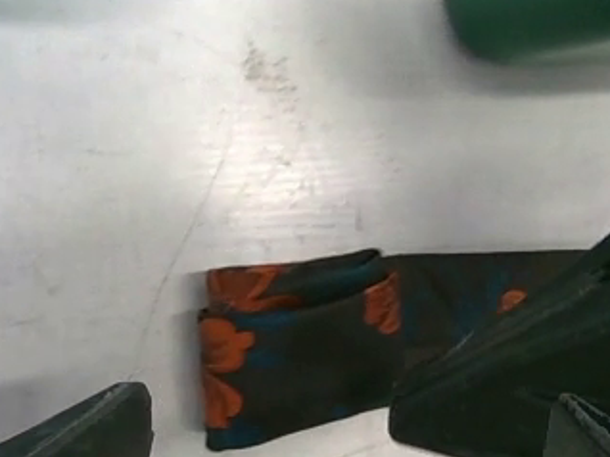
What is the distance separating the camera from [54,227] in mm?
197

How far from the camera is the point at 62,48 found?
203mm

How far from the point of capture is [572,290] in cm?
16.4

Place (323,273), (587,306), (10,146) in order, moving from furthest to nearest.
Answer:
1. (323,273)
2. (10,146)
3. (587,306)

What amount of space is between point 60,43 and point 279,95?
0.066 meters

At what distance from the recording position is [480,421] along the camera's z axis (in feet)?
0.581

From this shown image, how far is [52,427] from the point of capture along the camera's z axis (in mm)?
117

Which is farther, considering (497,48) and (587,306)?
(497,48)

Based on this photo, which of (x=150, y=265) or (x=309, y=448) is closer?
(x=150, y=265)

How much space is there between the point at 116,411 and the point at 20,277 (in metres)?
0.074

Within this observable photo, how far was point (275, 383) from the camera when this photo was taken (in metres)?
0.208

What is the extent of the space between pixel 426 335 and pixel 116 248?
0.360 ft

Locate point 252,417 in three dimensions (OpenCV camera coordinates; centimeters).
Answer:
(-1.4, 5.2, 20.7)

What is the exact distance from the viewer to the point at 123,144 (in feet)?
0.689

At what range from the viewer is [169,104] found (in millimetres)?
219

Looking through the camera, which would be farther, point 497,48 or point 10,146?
point 497,48

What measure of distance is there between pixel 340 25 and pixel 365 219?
6.4 centimetres

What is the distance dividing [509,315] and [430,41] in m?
0.139

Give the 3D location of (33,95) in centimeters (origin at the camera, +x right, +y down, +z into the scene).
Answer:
(-6.7, -3.2, 19.7)

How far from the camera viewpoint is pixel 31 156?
0.641 feet

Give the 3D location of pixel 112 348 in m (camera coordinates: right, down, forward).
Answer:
(-0.051, 0.032, 0.203)

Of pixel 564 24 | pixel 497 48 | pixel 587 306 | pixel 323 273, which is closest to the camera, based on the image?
pixel 587 306

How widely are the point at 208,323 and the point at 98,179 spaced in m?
0.047
